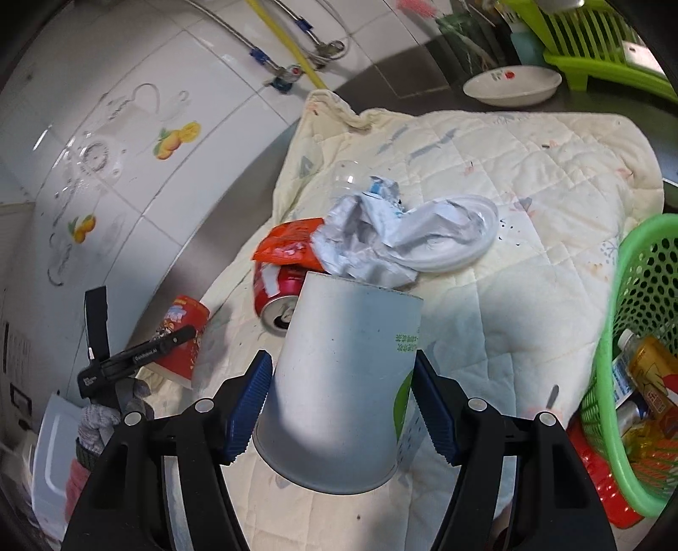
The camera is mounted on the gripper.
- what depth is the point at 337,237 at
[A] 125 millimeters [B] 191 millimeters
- B
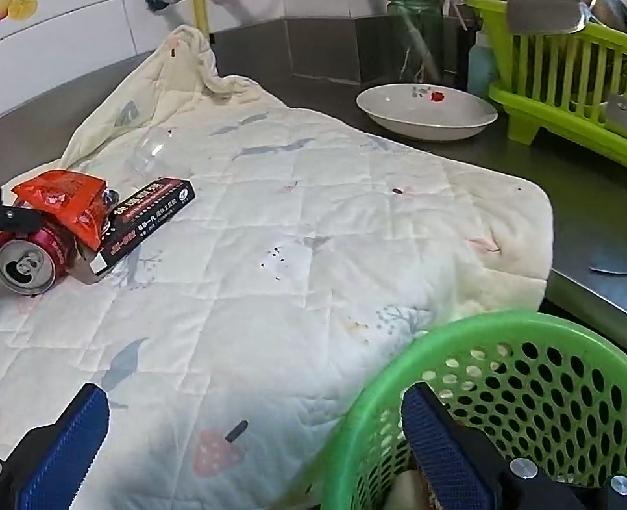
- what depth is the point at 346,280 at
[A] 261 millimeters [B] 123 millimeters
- A
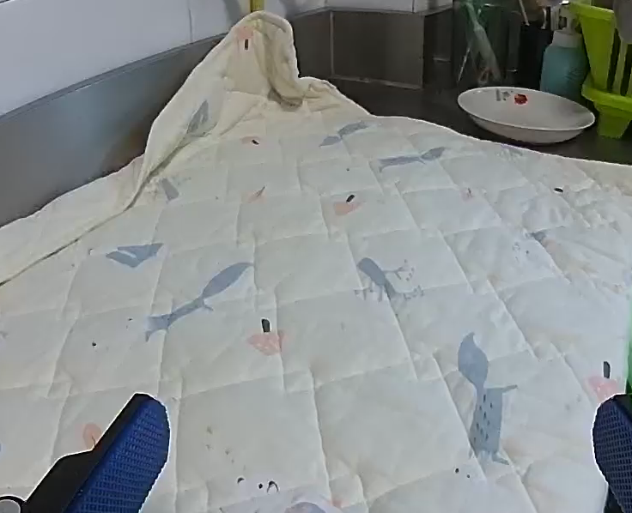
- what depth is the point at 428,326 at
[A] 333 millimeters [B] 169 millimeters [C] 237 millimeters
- A
